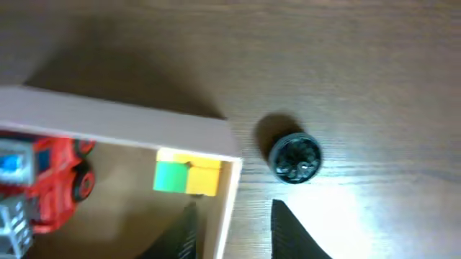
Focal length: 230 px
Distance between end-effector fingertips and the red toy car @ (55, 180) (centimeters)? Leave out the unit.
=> 16.1
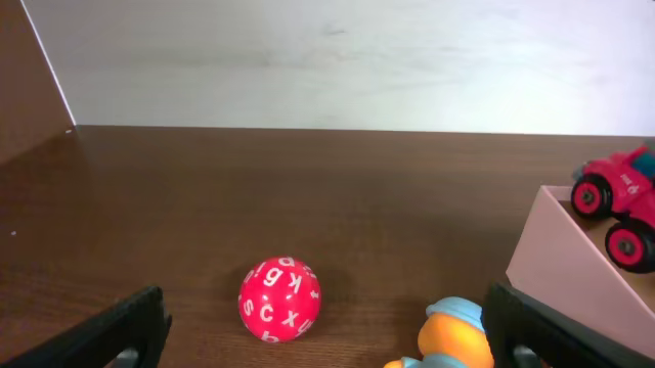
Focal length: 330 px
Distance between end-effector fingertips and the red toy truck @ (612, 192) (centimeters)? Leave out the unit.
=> 23.5
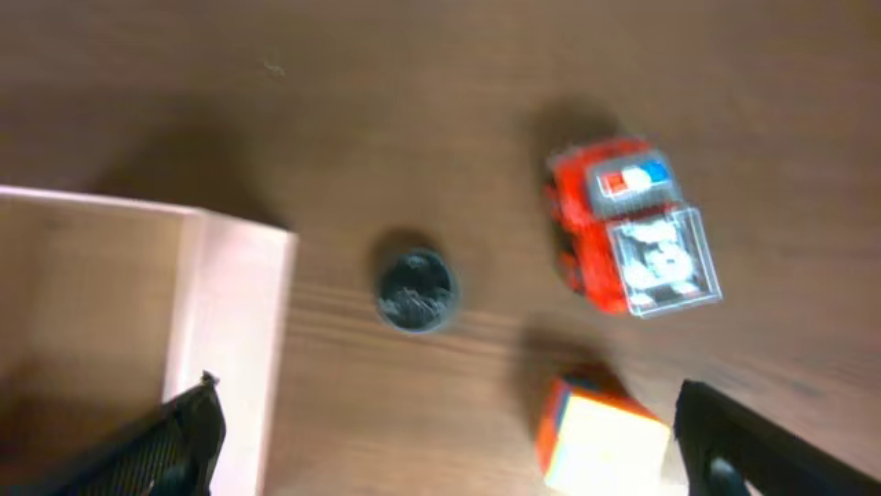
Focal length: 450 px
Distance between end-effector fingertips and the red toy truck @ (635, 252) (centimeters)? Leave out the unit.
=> 15.2
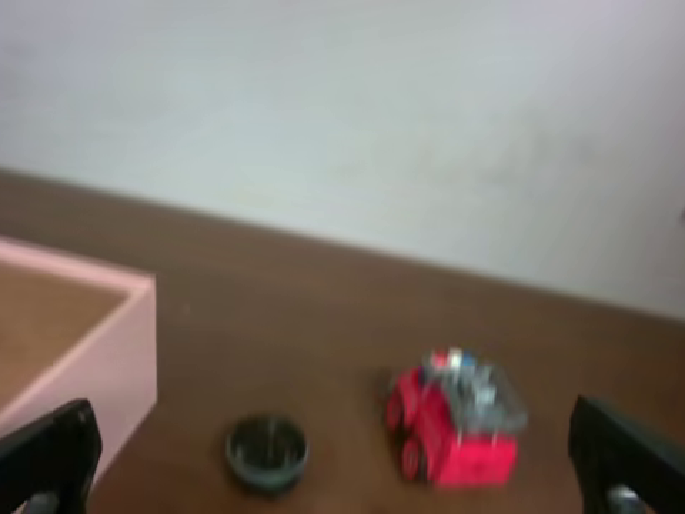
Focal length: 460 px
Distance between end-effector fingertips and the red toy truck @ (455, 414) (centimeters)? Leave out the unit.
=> 20.8
